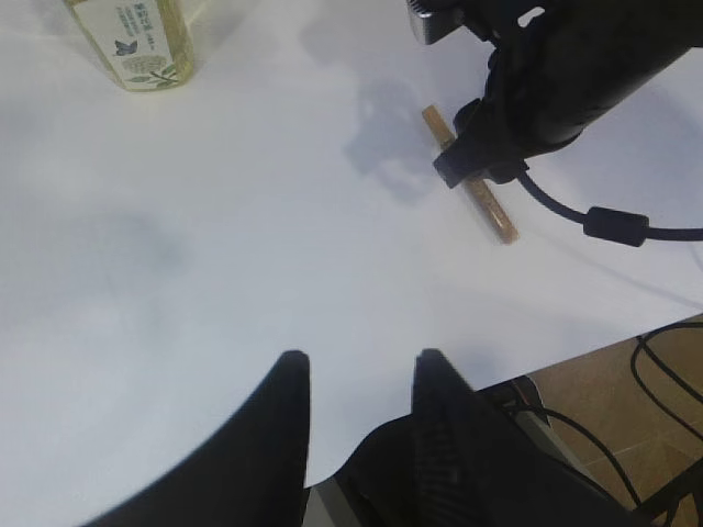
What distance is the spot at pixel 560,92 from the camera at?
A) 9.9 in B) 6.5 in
A
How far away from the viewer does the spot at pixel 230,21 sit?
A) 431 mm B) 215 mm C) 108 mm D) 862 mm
A
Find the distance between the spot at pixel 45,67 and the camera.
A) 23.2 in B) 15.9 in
B
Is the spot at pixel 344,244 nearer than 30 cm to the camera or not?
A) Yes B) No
B
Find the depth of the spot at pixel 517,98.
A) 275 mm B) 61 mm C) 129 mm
A
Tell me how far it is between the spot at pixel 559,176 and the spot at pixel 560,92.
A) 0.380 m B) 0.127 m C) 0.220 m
C
